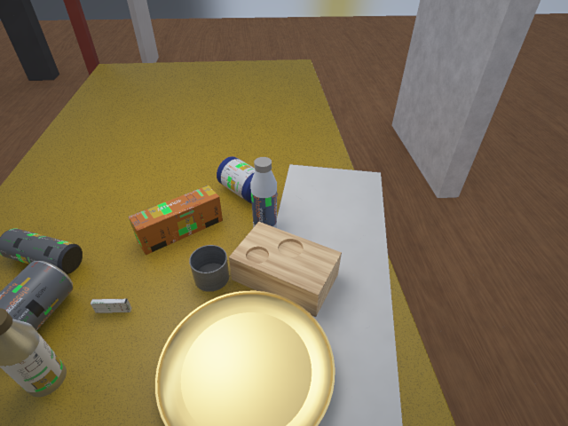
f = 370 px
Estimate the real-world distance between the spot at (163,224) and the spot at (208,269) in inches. 4.5
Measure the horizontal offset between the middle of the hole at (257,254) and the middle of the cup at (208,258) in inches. 3.2
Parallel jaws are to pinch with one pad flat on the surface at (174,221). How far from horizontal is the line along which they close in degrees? 1
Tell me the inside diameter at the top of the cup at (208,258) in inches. 2.3
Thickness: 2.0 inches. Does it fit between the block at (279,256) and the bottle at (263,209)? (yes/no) No
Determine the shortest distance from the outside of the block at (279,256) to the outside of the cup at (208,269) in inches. 0.2
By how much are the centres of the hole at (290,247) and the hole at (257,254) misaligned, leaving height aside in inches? 2.2
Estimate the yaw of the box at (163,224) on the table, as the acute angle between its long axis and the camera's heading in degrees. 53
